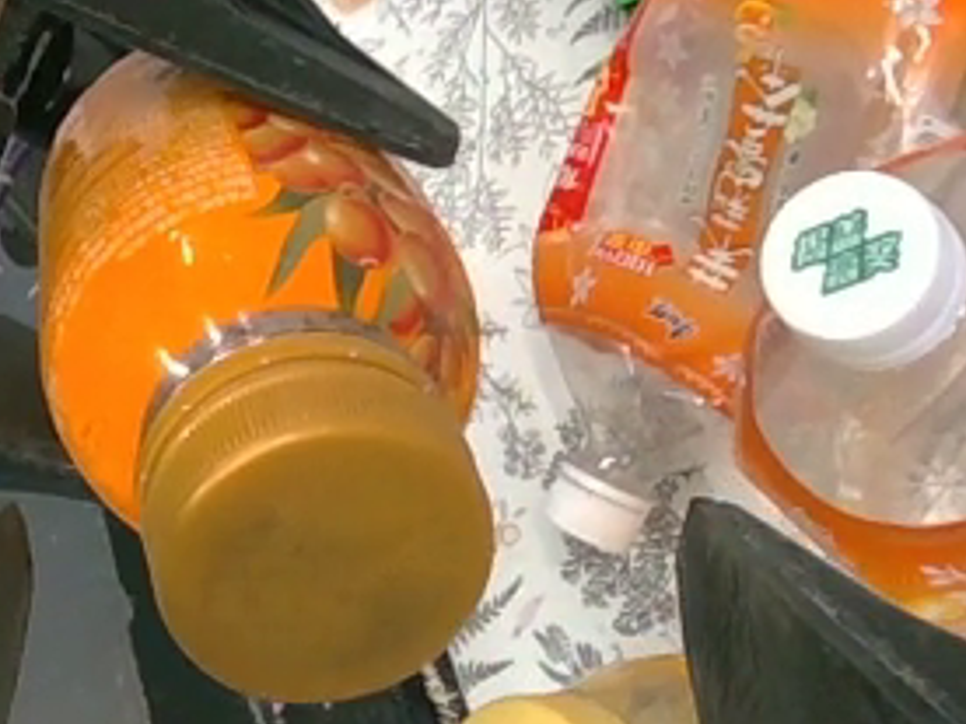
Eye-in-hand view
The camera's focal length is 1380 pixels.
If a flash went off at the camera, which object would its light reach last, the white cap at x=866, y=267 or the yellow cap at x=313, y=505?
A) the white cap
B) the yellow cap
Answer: A
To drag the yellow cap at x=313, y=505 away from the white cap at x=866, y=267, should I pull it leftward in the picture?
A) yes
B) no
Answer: A
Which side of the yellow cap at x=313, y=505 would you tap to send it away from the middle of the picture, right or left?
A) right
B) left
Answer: A
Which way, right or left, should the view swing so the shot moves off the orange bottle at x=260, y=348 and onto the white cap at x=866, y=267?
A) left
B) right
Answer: B
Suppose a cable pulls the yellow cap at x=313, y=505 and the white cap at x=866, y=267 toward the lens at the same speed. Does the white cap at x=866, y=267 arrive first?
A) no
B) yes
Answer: A
